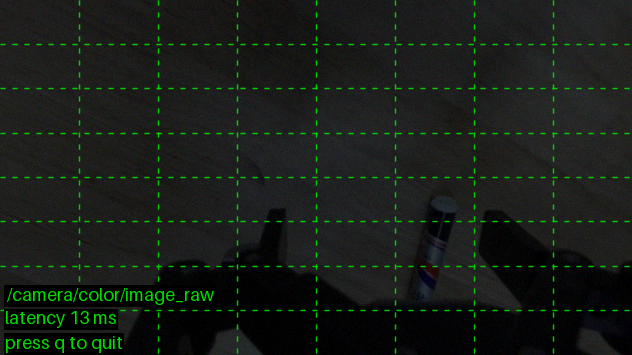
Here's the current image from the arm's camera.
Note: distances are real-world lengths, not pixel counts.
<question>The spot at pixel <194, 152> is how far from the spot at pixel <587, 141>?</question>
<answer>23.8 centimetres</answer>
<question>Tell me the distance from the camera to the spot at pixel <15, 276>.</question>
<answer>26.0 centimetres</answer>
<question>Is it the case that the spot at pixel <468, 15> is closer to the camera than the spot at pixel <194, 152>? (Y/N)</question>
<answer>Y</answer>
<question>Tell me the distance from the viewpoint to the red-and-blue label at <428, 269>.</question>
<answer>24.1 centimetres</answer>
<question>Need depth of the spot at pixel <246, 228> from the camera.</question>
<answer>24.4 centimetres</answer>
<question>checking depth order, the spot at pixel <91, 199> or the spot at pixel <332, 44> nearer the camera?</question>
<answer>The spot at pixel <332, 44></answer>
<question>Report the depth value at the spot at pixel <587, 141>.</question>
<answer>21.9 centimetres</answer>
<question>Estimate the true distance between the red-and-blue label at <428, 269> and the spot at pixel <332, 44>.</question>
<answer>15.5 centimetres</answer>
